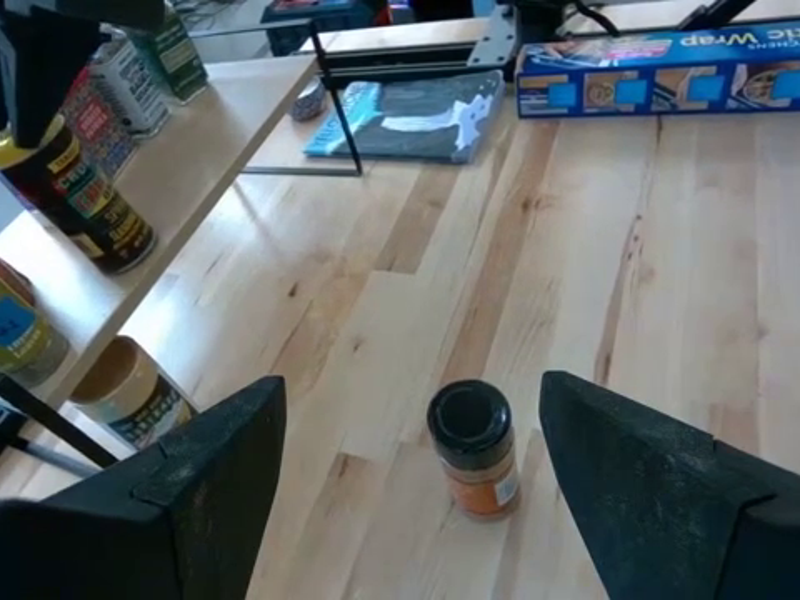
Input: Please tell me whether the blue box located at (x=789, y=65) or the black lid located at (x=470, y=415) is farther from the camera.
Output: the blue box
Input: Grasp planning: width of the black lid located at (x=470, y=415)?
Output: 42 mm
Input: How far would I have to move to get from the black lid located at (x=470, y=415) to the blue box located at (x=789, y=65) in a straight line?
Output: 465 mm
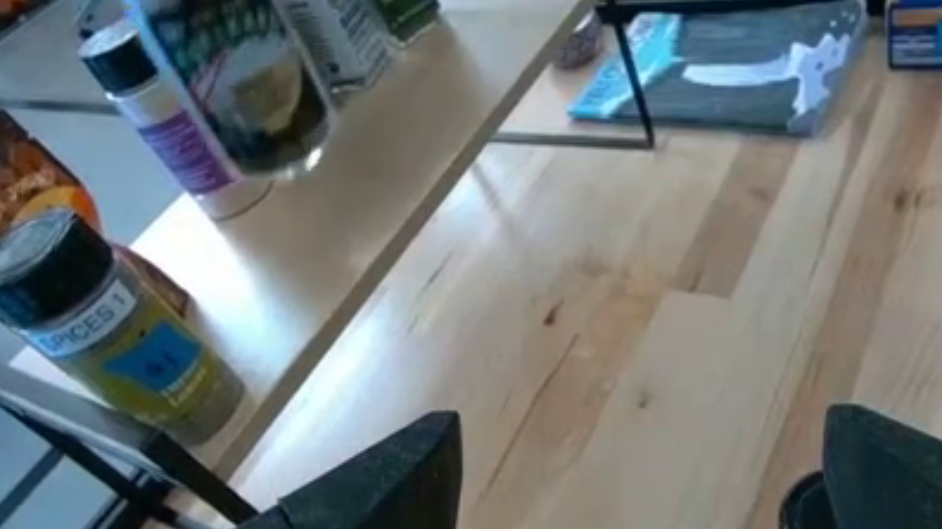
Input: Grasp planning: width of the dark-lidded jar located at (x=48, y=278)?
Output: 41 mm
